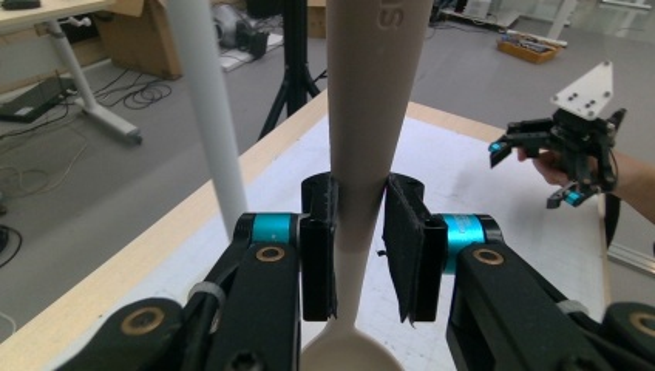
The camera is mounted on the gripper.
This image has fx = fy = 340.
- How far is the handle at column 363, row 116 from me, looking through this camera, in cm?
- 8.0 centimetres
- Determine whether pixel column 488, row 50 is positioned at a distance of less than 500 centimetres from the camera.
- Yes
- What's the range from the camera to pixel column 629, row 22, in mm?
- 3120 millimetres
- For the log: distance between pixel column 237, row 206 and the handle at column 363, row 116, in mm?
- 164 millimetres
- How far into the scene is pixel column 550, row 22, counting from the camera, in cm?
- 310.2 centimetres
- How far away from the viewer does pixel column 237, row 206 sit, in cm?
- 22.5 centimetres
